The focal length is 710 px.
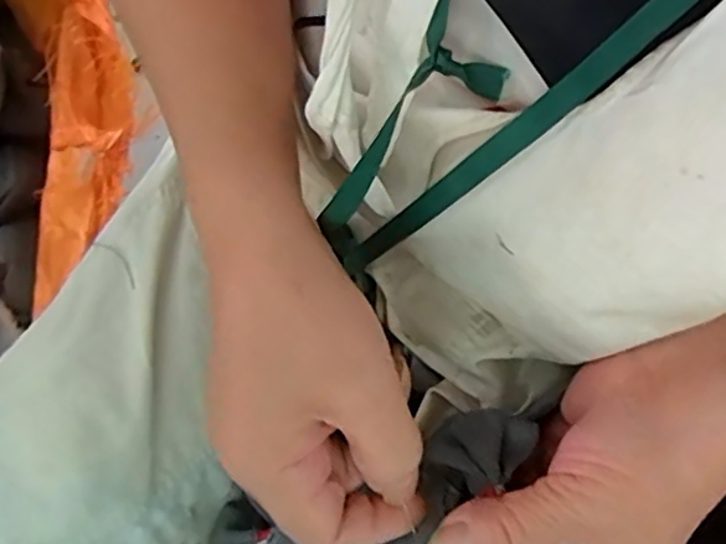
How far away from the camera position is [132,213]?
1.243ft

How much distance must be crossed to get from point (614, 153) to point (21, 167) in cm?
64.6

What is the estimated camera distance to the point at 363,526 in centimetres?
26.7

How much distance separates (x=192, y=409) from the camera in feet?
1.13

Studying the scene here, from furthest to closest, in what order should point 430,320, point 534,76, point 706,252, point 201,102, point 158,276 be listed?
point 158,276, point 430,320, point 201,102, point 534,76, point 706,252

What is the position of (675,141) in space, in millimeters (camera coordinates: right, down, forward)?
(81, -34, 183)

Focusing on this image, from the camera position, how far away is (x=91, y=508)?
312 millimetres

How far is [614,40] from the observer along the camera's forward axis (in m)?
0.18

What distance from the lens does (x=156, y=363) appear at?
0.34 metres

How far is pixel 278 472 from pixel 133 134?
0.41 meters

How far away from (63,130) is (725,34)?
1.805 ft

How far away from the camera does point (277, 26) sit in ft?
0.98

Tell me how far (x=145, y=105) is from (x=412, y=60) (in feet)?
1.37

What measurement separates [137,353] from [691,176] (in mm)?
258

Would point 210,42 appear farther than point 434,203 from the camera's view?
Yes

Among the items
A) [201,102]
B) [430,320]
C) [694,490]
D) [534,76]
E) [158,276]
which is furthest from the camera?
[158,276]

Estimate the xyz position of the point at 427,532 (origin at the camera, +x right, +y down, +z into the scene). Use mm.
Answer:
(25, 98, 274)

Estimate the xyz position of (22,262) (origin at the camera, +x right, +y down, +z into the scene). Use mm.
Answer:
(-313, -10, 663)

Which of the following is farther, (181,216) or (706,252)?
(181,216)

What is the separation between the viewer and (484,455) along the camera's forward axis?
28.6 centimetres

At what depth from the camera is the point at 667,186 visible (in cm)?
19.0

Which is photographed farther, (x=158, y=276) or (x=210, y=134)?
(x=158, y=276)

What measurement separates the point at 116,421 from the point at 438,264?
162 millimetres
